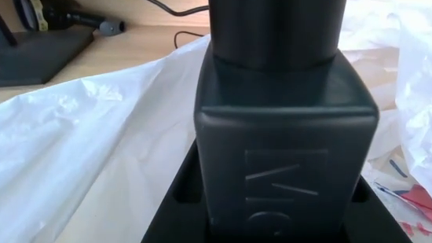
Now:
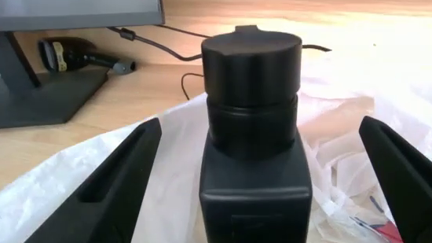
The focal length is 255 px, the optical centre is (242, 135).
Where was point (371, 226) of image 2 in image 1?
[394, 191]
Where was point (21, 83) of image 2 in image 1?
out of view
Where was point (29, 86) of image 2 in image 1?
[3, 44]
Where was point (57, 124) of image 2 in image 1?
[35, 85]
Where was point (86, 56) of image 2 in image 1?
[70, 14]
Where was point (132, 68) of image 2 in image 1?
[121, 29]
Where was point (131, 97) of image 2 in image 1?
[119, 57]
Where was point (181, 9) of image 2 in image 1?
out of view
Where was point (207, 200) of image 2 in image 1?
moved
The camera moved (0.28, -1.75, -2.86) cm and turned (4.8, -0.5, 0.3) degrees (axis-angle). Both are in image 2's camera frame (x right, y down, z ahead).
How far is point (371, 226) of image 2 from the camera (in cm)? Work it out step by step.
Same point in image 1: (394, 191)
Lens distortion: small
Without the rotation = (394, 191) rotated by (-4.8, 0.5, -0.3) degrees = (401, 213)
Shift in x = 401 - 371 = 30 px
Pixels from centre = 401 - 242 = 159 px
Depth = (focal length * move right - pixels from centre * move ahead) / shift = (255 * 0.28 - 159 * (-2.86)) / 30 = (71.4 - (-454.74)) / 30 = 526.14 / 30 = 17.5 cm
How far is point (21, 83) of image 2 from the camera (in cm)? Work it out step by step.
Same point in image 1: out of view, so can't triangulate
Depth ≈ 37.1 cm
